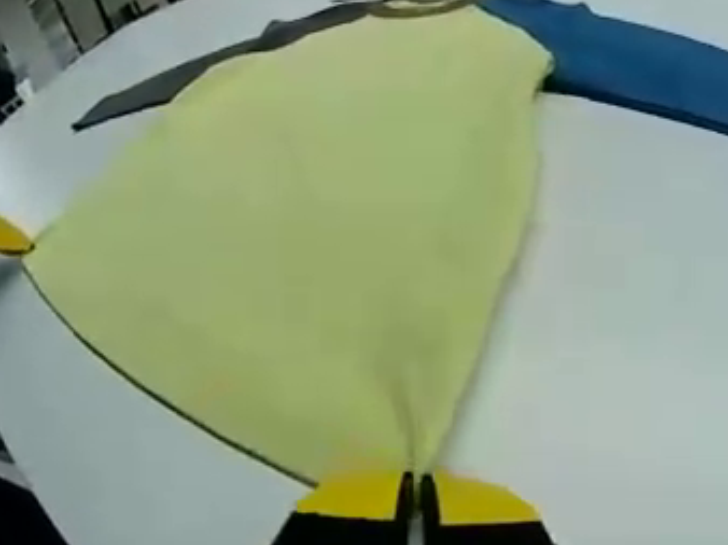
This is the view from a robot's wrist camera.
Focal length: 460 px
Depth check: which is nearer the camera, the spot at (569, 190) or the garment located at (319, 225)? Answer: The spot at (569, 190).
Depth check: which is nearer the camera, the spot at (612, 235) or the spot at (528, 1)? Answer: The spot at (612, 235).
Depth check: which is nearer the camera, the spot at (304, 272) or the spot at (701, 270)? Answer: The spot at (701, 270).
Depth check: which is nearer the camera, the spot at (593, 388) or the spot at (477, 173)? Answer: The spot at (593, 388).
